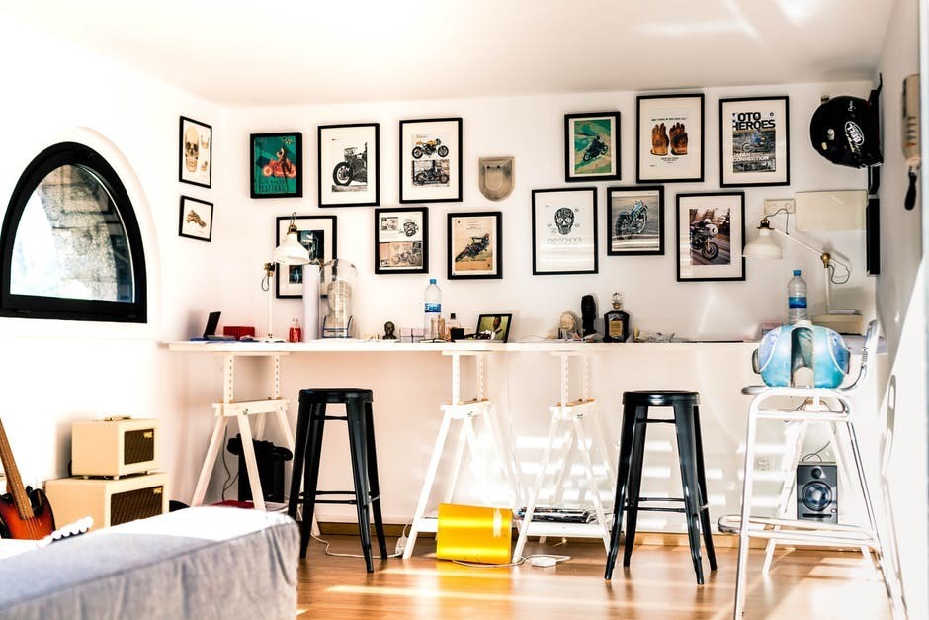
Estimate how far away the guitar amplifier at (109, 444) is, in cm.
412.5
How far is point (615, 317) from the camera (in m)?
5.012
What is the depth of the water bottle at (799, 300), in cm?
480.9
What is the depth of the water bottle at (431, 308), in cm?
516.8
